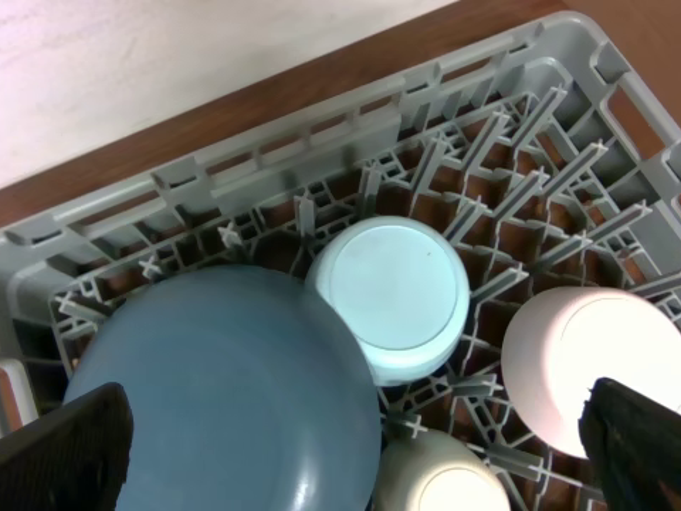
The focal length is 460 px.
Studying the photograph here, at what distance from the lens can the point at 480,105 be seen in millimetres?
418

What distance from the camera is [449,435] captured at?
310 mm

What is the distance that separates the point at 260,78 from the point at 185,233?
0.177 metres

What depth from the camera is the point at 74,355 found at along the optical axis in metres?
0.347

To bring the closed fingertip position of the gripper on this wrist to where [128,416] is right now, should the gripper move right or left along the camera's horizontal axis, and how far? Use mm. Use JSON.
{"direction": "left", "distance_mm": 45}

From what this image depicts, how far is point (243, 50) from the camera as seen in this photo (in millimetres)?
404

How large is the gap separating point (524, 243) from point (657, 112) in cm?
13.4

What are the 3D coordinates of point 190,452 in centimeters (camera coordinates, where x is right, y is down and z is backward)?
(-7.6, 9.9, -23.4)

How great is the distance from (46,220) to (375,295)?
213 millimetres

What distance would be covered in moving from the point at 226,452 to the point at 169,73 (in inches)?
12.06

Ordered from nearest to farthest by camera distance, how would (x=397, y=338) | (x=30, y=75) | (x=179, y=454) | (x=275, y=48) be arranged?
(x=179, y=454) < (x=397, y=338) < (x=30, y=75) < (x=275, y=48)

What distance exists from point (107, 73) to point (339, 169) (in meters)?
0.196

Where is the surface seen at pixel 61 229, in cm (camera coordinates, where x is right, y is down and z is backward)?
(-18.3, -1.7, -30.4)

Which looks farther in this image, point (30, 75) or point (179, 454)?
point (30, 75)

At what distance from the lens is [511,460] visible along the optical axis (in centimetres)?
32.3

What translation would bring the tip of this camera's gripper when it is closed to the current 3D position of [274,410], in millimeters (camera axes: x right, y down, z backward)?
(-35, 45, -141)

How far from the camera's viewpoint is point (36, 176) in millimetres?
409

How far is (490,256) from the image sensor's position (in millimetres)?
373

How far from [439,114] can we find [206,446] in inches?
12.63

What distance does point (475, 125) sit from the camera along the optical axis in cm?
42.1

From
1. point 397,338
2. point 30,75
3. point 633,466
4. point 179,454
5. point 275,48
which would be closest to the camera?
point 633,466

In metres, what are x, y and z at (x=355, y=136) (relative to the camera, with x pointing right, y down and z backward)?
(0.012, -0.094, -0.366)

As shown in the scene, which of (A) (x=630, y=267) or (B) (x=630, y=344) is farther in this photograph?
(A) (x=630, y=267)

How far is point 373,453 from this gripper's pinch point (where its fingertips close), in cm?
17.5

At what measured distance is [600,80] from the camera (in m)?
0.358

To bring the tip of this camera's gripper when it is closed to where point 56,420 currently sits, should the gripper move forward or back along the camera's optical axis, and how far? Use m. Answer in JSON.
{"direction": "back", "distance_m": 0.021}

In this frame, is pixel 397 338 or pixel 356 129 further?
pixel 356 129
